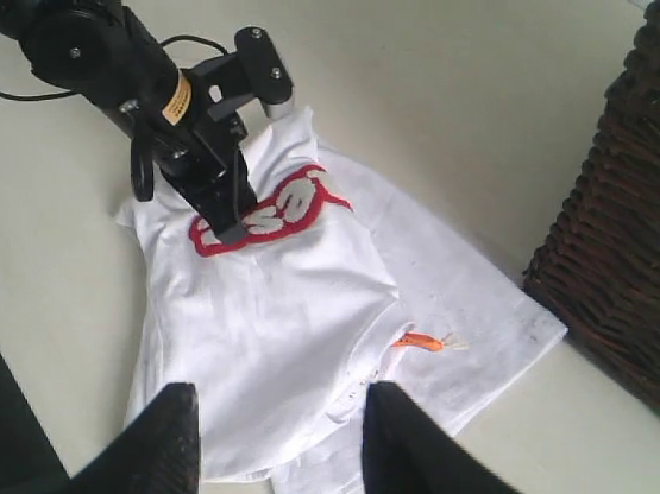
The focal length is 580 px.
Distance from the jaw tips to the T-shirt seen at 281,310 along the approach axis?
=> 32.2 cm from the fingertips.
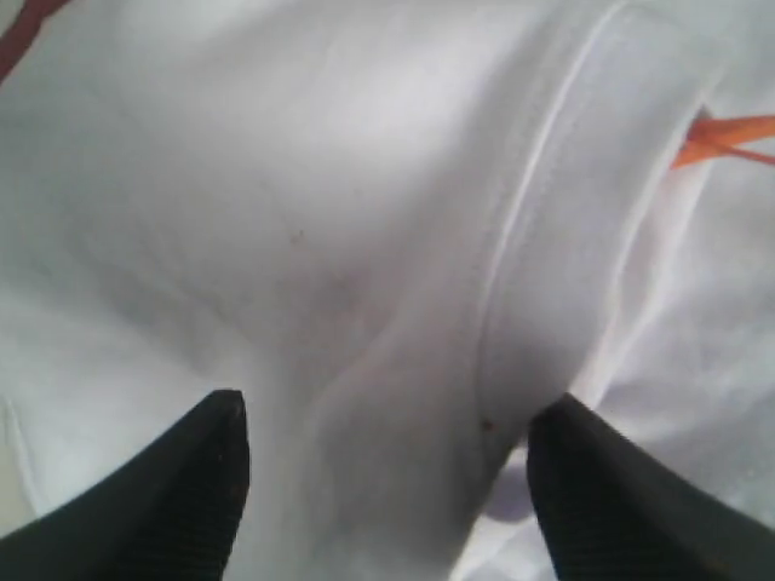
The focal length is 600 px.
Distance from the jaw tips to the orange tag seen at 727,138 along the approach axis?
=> 1.8 cm from the fingertips.
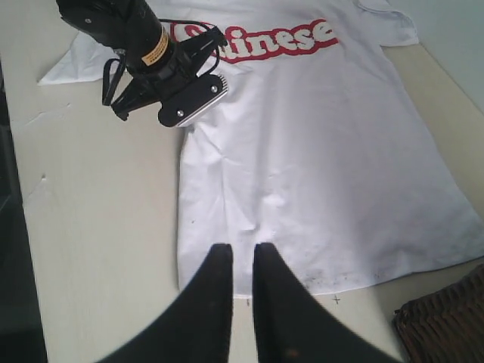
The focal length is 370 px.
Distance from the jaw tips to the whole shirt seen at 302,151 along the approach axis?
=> 38.9 cm from the fingertips.
